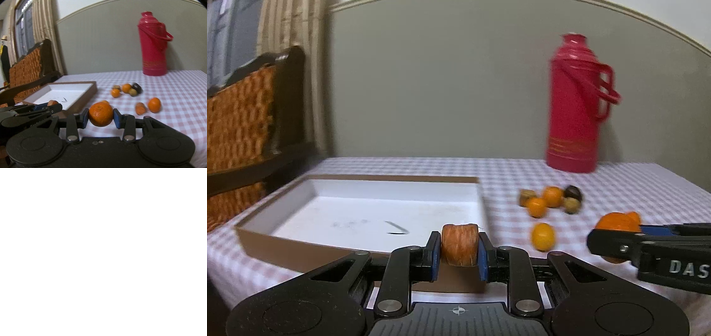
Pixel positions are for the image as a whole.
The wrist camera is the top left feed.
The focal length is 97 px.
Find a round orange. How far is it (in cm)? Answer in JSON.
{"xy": [101, 114], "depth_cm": 12.1}
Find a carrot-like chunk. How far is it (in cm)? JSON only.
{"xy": [140, 110], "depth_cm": 21.8}
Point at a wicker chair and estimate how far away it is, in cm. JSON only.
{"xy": [25, 72], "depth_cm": 86.4}
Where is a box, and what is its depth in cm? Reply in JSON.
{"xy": [84, 102], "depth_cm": 31.1}
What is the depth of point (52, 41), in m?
0.745
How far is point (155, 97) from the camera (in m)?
0.219
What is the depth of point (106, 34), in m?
0.604
